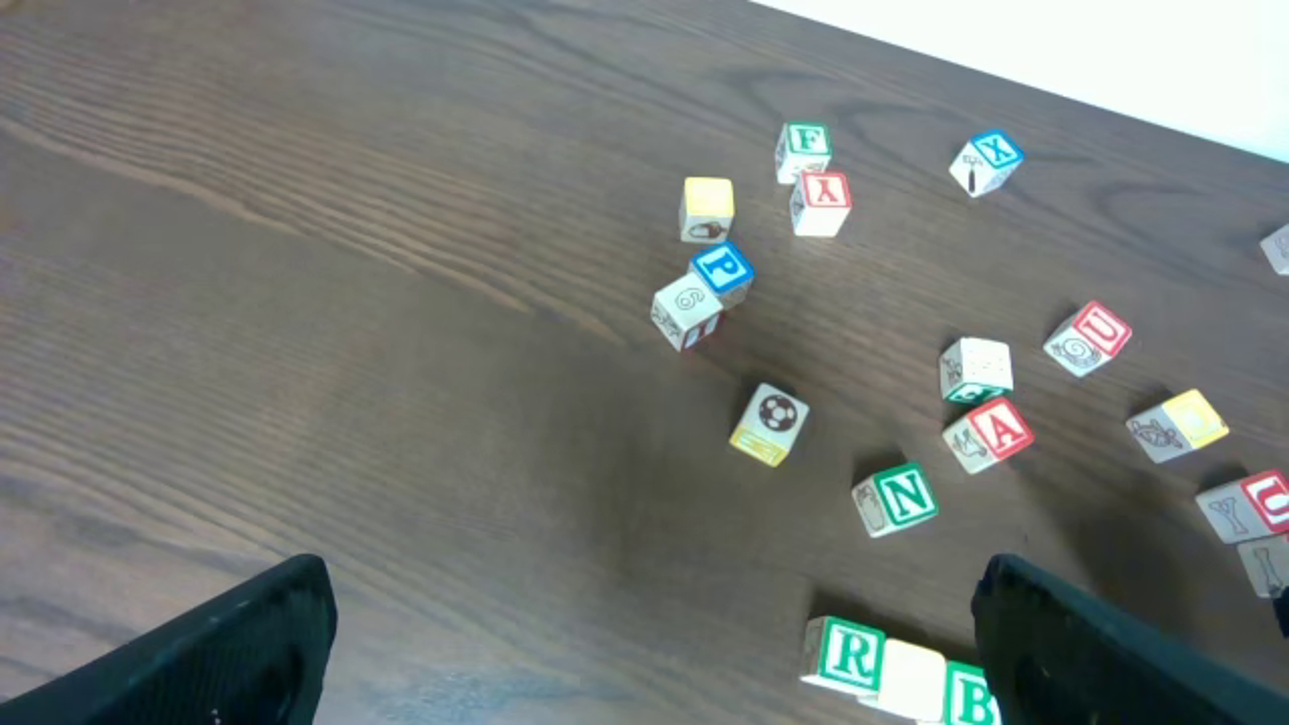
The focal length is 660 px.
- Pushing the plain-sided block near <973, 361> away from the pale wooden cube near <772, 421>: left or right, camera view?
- Right
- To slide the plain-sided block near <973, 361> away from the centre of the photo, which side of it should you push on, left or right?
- Left
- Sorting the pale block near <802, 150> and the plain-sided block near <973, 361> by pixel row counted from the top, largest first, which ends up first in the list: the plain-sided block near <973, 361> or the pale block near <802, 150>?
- The plain-sided block
